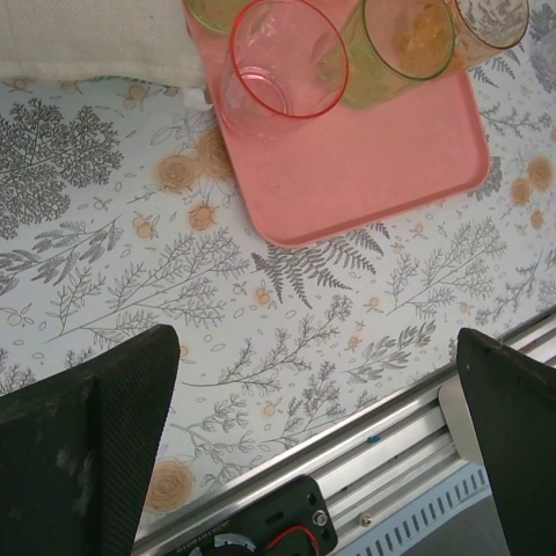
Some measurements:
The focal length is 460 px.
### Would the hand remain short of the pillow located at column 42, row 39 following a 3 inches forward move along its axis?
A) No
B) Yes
B)

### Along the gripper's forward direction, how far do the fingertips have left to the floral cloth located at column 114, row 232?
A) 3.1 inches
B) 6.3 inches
B)

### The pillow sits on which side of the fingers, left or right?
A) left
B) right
A)

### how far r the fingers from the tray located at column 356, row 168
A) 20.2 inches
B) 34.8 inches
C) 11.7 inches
C)

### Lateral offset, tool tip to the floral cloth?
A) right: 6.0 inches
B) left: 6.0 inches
B)

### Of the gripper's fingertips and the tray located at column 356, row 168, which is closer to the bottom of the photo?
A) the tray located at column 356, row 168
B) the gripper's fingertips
B)

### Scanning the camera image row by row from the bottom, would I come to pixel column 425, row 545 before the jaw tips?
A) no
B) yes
B)

